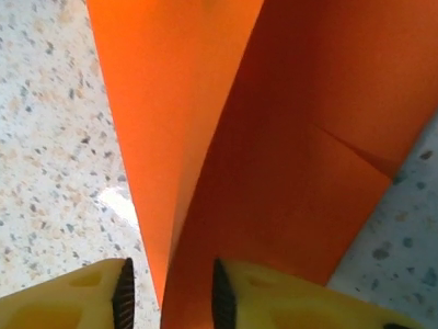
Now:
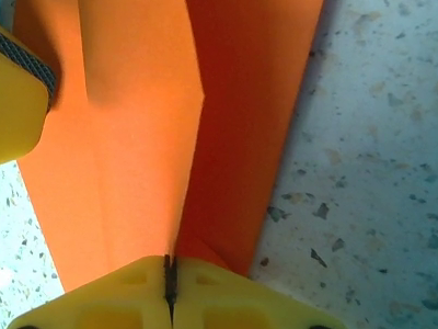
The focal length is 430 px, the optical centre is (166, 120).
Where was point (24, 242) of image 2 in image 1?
[86, 140]
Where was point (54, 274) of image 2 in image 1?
[121, 176]
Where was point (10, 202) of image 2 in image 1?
[75, 94]
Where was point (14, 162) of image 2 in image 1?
[91, 48]
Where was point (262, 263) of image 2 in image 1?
[422, 157]
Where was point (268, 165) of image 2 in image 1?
out of view
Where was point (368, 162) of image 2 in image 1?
out of view
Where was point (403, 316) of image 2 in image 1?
out of view
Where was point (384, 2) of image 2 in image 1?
out of view
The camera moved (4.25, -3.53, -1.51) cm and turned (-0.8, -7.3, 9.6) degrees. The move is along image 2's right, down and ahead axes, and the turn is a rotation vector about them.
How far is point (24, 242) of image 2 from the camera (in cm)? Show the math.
In image 1: (86, 140)
Lens distortion: small
Without the rotation = (86, 140) rotated by (0.8, 7.3, -9.6) degrees = (145, 142)
Parallax in x = 145 - 24 = 121 px
Pixels from centre = 145 - 166 = -21 px
Depth = (focal length * move right - pixels from centre * move ahead) / parallax = (430 * 4.25 - (-21) * (-1.51)) / 121 = (1827.5 - 31.71) / 121 = 1795.79 / 121 = 14.8 cm
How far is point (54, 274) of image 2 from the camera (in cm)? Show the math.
In image 1: (121, 176)
Lens distortion: small
Without the rotation = (121, 176) rotated by (0.8, 7.3, -9.6) degrees = (185, 172)
Parallax in x = 185 - 54 = 131 px
Pixels from centre = 185 - 166 = 19 px
Depth = (focal length * move right - pixels from centre * move ahead) / parallax = (430 * 4.25 - 19 * (-1.51)) / 131 = (1827.5 - (-28.69)) / 131 = 1856.19 / 131 = 14.2 cm
